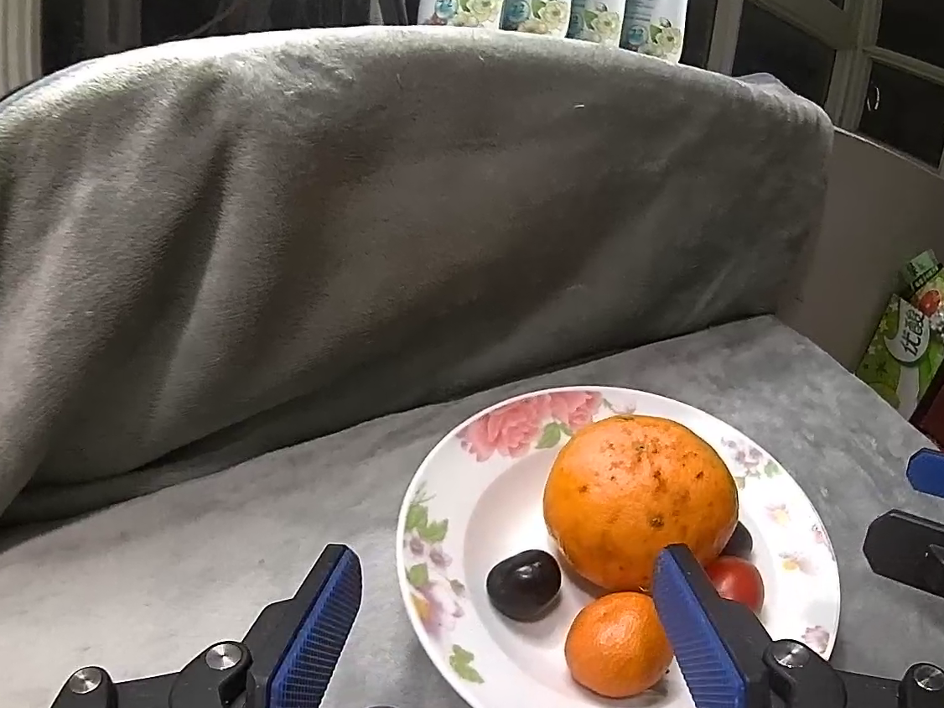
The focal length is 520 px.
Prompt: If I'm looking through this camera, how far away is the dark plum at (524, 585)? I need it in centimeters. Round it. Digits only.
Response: 18

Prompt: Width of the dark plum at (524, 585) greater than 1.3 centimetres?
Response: yes

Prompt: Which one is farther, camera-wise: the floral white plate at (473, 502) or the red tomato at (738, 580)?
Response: floral white plate

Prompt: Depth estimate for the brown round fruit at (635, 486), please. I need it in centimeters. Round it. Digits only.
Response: 17

